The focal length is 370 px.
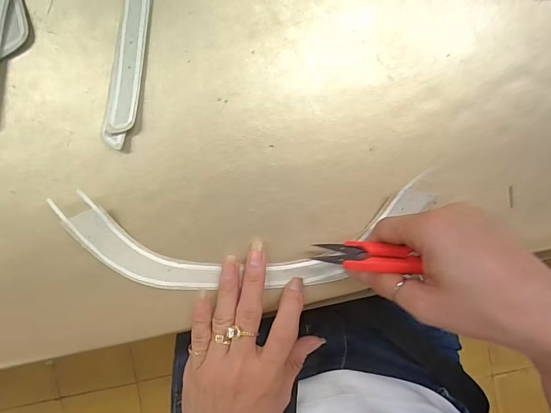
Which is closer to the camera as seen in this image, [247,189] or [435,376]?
[247,189]

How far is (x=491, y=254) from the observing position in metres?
0.20

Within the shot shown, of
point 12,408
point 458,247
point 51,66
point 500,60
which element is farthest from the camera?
point 12,408

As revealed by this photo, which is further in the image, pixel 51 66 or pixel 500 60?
pixel 500 60

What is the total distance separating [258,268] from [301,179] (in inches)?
2.82

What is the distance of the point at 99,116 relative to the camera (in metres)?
0.26

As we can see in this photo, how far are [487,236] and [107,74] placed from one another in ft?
0.87

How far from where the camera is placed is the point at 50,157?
25.5cm

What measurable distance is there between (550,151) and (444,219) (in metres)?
0.14

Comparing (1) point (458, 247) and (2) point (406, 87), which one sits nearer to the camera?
(1) point (458, 247)

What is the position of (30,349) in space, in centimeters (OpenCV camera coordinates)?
(-16.9, 9.9, 25.4)

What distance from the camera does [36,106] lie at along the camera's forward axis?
25.1 centimetres

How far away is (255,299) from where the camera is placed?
256mm

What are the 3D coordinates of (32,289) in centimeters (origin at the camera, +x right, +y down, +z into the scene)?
(-17.0, 5.8, 25.7)

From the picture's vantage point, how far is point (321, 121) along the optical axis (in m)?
0.27

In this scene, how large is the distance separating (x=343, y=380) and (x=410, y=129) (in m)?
0.21

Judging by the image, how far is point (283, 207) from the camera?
270 mm

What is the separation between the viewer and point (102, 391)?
93.9cm

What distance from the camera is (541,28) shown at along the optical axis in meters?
0.28

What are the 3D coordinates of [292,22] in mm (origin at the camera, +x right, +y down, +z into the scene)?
(12, -132, 265)

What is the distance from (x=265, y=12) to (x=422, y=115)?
13.8cm

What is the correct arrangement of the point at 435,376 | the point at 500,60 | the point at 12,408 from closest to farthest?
the point at 500,60 → the point at 435,376 → the point at 12,408

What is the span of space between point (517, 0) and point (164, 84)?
0.27 meters
